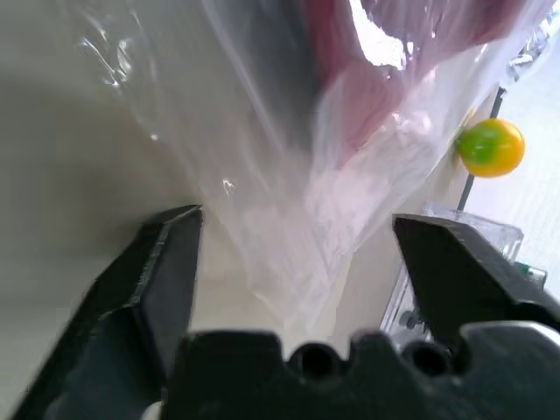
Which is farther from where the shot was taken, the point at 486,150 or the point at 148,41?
the point at 486,150

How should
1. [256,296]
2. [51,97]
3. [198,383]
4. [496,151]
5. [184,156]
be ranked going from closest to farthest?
[198,383] < [51,97] < [184,156] < [256,296] < [496,151]

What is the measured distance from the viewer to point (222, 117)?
0.103 meters

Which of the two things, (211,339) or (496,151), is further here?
(496,151)

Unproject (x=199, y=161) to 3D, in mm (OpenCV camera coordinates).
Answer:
(-22, -14, 99)

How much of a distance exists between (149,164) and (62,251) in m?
0.029

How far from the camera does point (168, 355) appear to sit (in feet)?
0.227

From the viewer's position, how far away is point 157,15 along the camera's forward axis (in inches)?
3.13

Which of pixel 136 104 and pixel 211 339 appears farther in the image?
pixel 136 104

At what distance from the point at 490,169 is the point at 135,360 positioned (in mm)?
427

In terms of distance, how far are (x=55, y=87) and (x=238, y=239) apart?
6.9cm

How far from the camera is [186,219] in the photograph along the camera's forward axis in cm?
8.9

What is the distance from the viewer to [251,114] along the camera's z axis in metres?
0.111

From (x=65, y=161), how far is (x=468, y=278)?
8.9cm

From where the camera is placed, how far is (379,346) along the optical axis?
0.176ft

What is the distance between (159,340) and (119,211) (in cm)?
3.6

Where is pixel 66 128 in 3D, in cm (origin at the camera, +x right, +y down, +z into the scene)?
(-4.5, -1.7, 7.3)

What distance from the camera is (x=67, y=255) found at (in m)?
0.079

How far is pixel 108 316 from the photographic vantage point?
2.24 inches

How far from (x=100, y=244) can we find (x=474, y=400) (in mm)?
81

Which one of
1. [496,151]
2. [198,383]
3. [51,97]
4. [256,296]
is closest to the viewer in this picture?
[198,383]

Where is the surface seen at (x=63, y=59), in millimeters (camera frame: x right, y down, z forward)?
(-43, -30, 69)

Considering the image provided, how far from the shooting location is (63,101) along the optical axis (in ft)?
0.234
